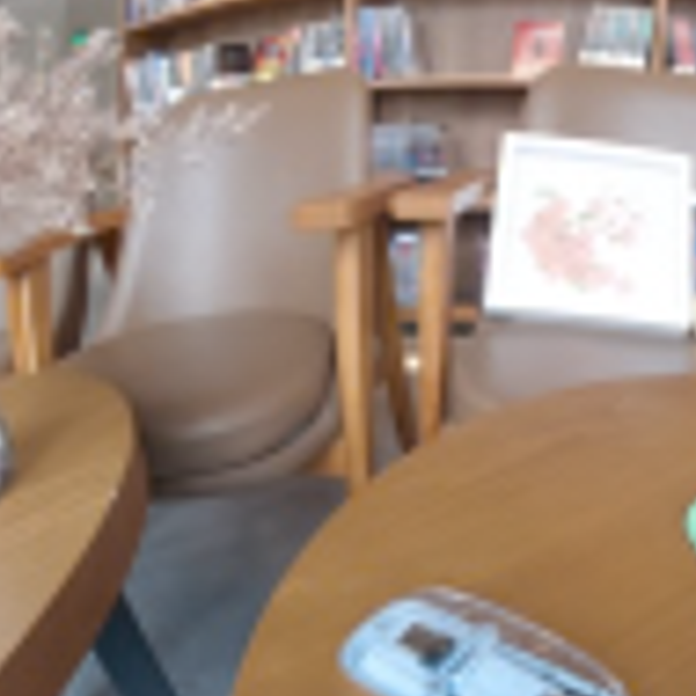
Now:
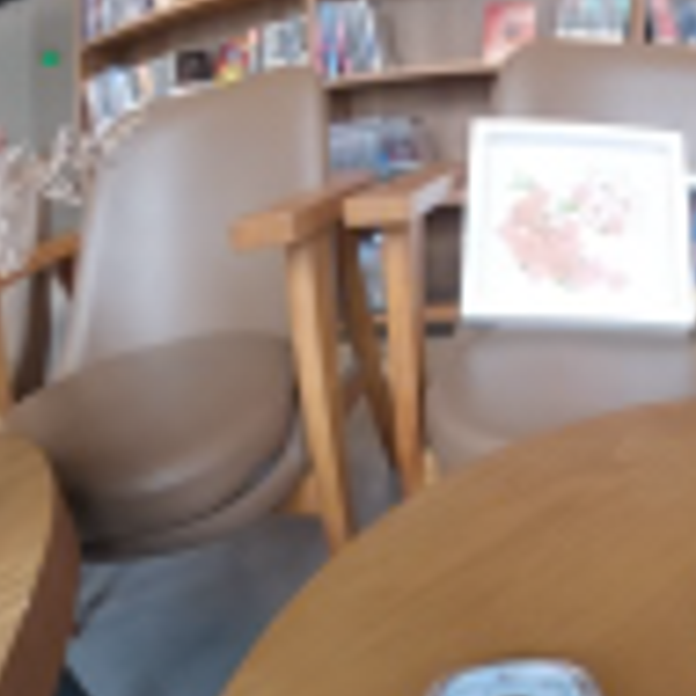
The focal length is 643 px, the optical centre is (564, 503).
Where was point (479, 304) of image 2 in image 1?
[501, 298]
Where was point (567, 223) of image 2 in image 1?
[583, 231]
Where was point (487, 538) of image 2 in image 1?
[512, 457]
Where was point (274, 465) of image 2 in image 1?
[310, 425]
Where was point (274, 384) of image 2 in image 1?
[313, 355]
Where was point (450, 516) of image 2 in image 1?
[483, 441]
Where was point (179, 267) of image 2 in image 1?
[224, 246]
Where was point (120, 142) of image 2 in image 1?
[173, 125]
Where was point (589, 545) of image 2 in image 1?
[592, 466]
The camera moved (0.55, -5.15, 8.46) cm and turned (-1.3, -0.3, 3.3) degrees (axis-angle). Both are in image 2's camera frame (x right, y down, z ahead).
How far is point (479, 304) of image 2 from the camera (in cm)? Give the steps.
Same point in image 1: (501, 298)
Lens distortion: too large to triangulate
Estimated depth ≈ 76.3 cm
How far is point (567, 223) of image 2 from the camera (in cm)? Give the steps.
Same point in image 1: (583, 231)
Lens distortion: too large to triangulate
Estimated depth ≈ 77.9 cm
